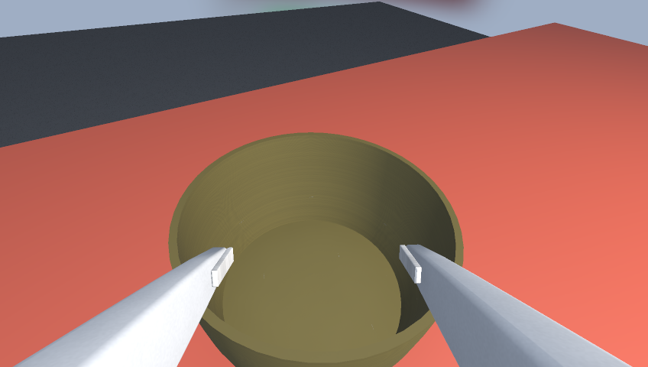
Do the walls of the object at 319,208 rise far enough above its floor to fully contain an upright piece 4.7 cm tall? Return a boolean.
True
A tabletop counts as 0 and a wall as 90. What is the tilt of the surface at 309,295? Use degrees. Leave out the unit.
0
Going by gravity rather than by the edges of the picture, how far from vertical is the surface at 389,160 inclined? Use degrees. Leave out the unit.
0
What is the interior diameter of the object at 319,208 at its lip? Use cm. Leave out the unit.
17.2
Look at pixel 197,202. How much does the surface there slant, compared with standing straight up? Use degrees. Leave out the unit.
0
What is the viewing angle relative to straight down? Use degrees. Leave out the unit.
48
